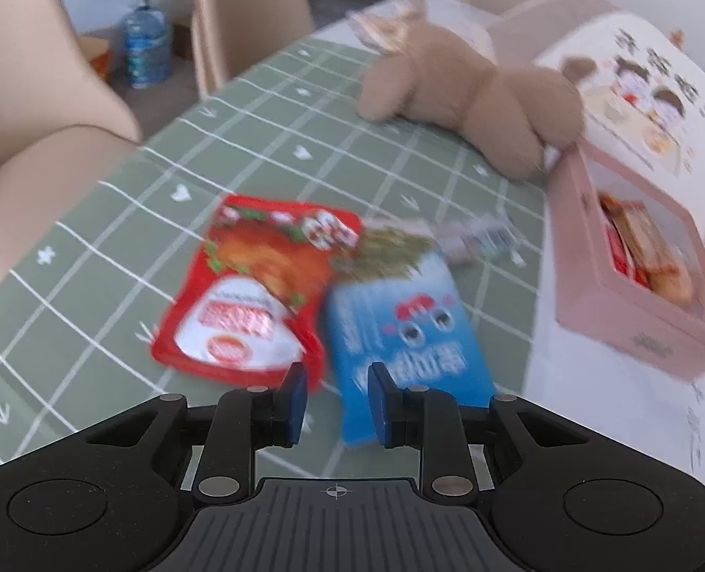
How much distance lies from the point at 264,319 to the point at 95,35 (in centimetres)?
195.0

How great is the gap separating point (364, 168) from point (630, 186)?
1.028 feet

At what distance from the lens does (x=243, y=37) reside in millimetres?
712

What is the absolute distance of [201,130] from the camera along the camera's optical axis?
31.4cm

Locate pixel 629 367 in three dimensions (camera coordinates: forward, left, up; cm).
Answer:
(28.2, -24.4, -7.3)

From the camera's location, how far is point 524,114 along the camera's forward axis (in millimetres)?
334

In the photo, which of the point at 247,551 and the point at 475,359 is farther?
the point at 475,359

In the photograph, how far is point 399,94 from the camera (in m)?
0.346

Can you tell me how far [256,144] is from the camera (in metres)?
0.319

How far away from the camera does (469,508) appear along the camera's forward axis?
0.056 meters

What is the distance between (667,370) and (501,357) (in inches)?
8.04

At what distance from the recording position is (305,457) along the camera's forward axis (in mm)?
195

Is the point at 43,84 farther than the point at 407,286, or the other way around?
the point at 43,84

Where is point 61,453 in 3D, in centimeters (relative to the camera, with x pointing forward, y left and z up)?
(5.8, 5.7, -3.4)

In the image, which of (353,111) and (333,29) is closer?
(353,111)

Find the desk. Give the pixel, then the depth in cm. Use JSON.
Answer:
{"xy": [122, 224], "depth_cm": 24.4}

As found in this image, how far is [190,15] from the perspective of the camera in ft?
5.667

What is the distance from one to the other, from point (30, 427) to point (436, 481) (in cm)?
22.0
